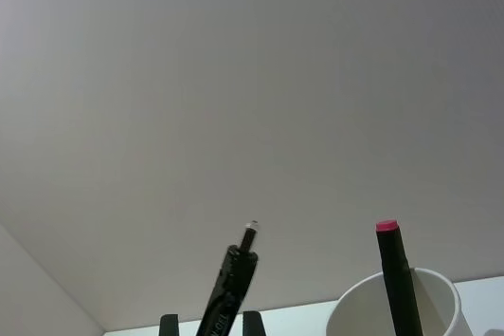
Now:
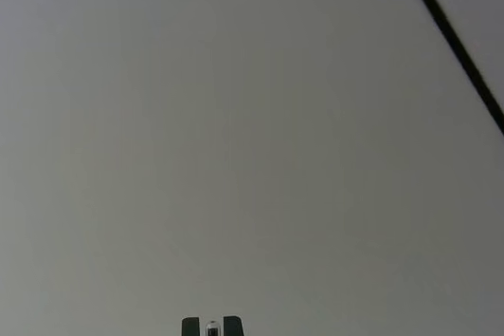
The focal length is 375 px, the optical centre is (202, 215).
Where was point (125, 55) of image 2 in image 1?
out of view
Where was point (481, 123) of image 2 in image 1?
out of view
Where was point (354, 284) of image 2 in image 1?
[476, 86]
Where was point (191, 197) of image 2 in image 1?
[333, 11]
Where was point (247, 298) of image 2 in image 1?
[366, 114]
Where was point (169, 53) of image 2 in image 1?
out of view
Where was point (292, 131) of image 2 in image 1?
out of view
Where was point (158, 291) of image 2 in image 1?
[280, 117]
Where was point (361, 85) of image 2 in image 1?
out of view
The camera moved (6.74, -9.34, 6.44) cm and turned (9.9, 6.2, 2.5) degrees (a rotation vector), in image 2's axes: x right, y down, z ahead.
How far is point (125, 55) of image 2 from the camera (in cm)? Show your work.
Match in image 1: out of view, so can't triangulate
Depth ≈ 20.8 cm
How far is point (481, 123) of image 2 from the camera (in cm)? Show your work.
Match in image 1: out of view, so can't triangulate
Depth ≈ 16.4 cm
